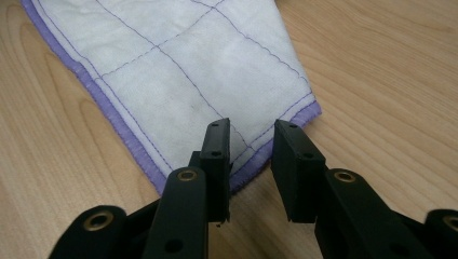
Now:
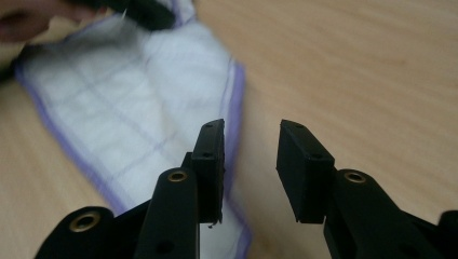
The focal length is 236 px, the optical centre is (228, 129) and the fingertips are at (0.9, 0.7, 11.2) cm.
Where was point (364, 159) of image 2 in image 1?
[394, 133]
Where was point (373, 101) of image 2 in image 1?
[411, 71]
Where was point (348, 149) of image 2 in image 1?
[377, 121]
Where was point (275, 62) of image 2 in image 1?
[294, 15]
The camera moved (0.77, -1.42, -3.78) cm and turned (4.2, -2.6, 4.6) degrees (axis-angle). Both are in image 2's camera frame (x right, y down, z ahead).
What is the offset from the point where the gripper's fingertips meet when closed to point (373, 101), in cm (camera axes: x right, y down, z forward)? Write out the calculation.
Same point in image 1: (411, 71)
Lens distortion: small
Without the rotation = (411, 71) rotated by (-4.2, 2.6, -4.6) degrees = (421, 72)
Disparity in x = 421 − 373 = 48 px
Pixels from centre = 421 − 228 = 193 px
Depth = (focal length × move right − pixels from centre × move ahead) ÷ disparity = (236 × 0.77 − 193 × (-3.78)) ÷ 48 = (181.72 − (-729.54)) ÷ 48 = 911.26 ÷ 48 = 19.0 cm
Right of the camera = (x − centre x) × depth ÷ focal length = (373 − 228) × 19.0 ÷ 236 = 11.7 cm
Down from the camera = (y − centre y) × depth ÷ focal length = (101 − 129) × 19.0 ÷ 236 = -2.3 cm
From the fingertips = (right, down, depth) − fingertips = (11.7, -2.3, 19.0) − (0.9, 0.7, 11.2) = (10.8, -3.0, 7.8) cm
Between the fingers? no
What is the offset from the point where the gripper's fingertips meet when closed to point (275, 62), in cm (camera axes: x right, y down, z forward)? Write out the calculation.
Same point in image 1: (294, 15)
Lens distortion: small
Without the rotation = (294, 15) rotated by (-4.2, 2.6, -4.6) degrees = (295, 29)
Disparity in y = 29 − 62 = -33 px
Pixels from centre = 29 − 129 = -100 px
Depth = (focal length × move down − pixels from centre × move ahead) ÷ disparity = (236 × (-1.42) − (-100) × (-3.78)) ÷ (-33) = (-335.12 − 378) ÷ (-33) = -713.12 ÷ (-33) = 21.6 cm
Right of the camera = (x − centre x) × depth ÷ focal length = (275 − 228) × 21.6 ÷ 236 = 4.3 cm
Down from the camera = (y − centre y) × depth ÷ focal length = (62 − 129) × 21.6 ÷ 236 = -6.1 cm
From the fingertips = (right, down, depth) − fingertips = (4.3, -6.1, 21.6) − (0.9, 0.7, 11.2) = (3.4, -6.8, 10.4) cm
Between the fingers? no
